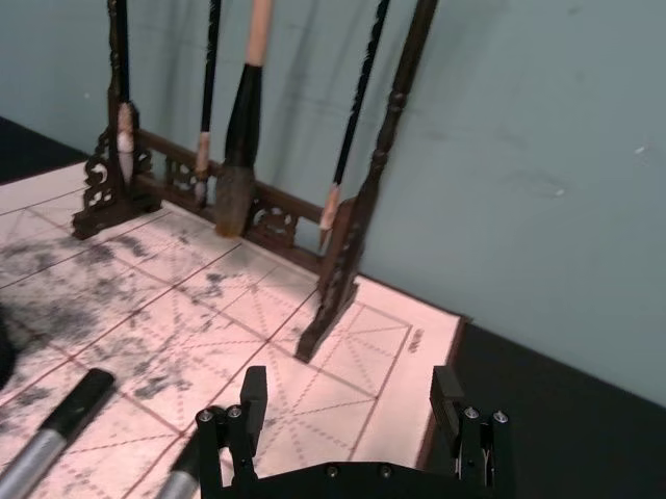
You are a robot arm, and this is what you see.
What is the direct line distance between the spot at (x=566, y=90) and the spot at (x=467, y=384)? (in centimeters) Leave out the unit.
25.1

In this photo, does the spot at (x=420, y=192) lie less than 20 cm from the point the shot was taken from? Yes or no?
No.

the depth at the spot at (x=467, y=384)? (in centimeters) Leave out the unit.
34.3

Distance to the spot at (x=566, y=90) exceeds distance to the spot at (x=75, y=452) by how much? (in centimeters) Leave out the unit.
8.8

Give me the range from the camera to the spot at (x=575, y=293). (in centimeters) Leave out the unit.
38.3

